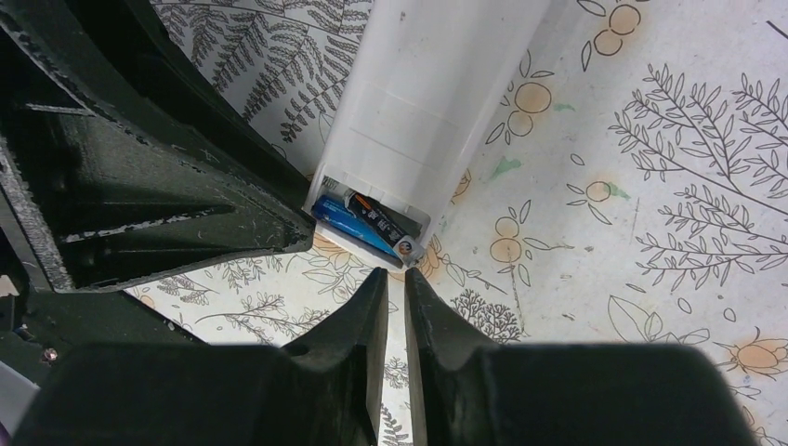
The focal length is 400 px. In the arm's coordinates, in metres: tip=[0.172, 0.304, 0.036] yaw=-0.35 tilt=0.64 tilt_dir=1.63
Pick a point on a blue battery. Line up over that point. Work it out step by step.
Blue battery: pixel (329, 211)
Spot straight below the gripper: (409, 258)
Offset right in the picture: about -0.034 m
Offset up in the picture: about 0.018 m
Picture right, in the arm's axes = (cos(yaw), sin(yaw)) = (cos(-0.35), sin(-0.35)) = (0.939, -0.343)
Picture up, in the arm's axes = (-sin(yaw), cos(yaw)) = (0.343, 0.939)
Move = offset right * picture right + offset up * picture up = -0.034 * (0.939, -0.343) + 0.018 * (0.343, 0.939) = (-0.026, 0.029) m
Goal = tip + move = (0.172, 0.304) + (-0.026, 0.029) = (0.146, 0.333) m
Length of the move = sqrt((-0.026)^2 + 0.029^2) = 0.039 m
Lined up before the move (within 0.02 m)? 0.039 >= 0.02, so no
